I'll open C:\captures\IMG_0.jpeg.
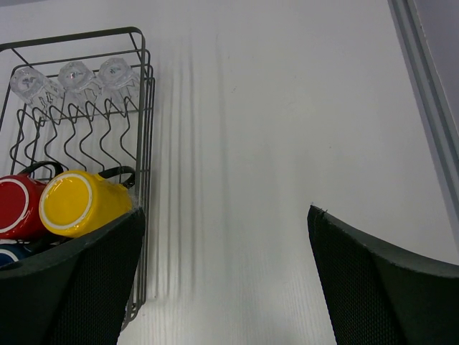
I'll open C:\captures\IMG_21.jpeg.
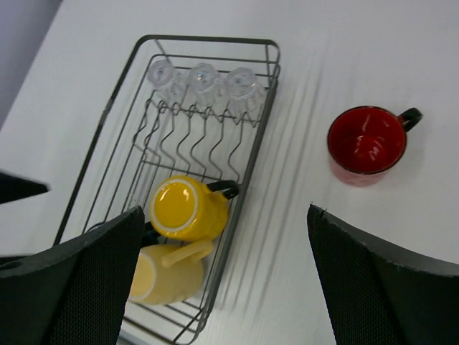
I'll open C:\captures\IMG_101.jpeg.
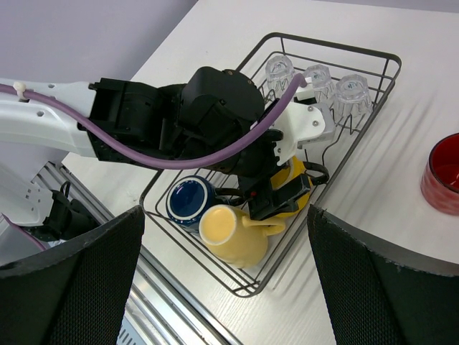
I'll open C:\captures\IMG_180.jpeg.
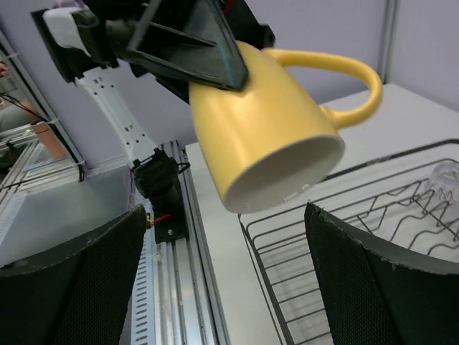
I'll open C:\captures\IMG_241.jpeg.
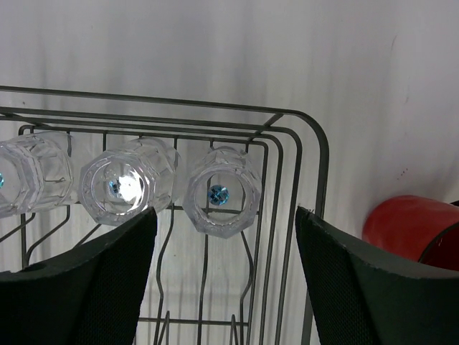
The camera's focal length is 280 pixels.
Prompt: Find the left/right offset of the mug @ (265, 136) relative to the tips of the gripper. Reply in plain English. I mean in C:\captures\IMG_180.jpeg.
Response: The arm's lateral step to align the jaws with the mug @ (265, 136) is 2.0 cm to the right.

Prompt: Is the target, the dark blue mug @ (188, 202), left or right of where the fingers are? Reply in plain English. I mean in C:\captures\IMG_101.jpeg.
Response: To line up with the dark blue mug @ (188, 202), the gripper must shift left.

